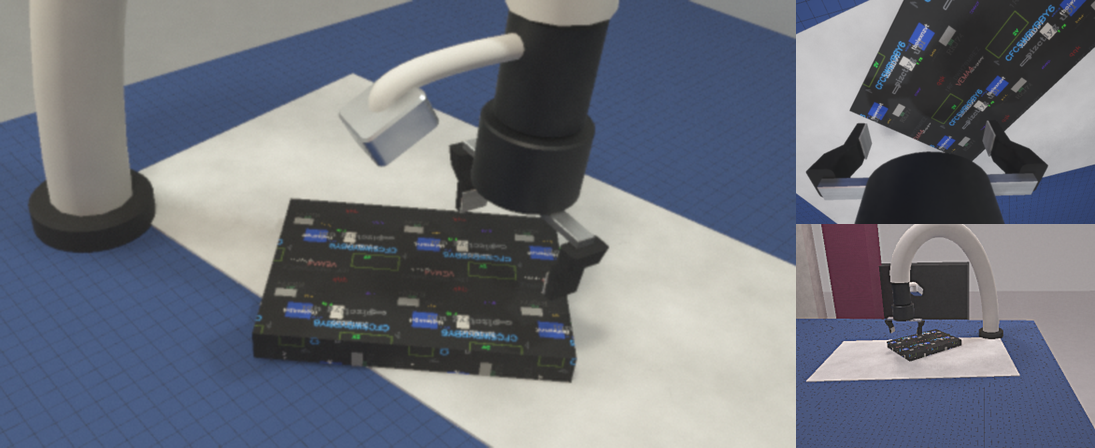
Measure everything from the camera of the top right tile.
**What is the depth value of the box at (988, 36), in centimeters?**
13.8 cm, roughly.

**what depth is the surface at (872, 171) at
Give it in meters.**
Close to 0.243 m.

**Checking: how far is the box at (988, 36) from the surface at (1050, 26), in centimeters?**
4.8 cm or so.

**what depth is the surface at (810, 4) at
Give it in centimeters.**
About 12.7 cm.

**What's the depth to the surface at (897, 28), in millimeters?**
Approximately 125 mm.

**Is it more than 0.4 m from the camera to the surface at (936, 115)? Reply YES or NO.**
NO

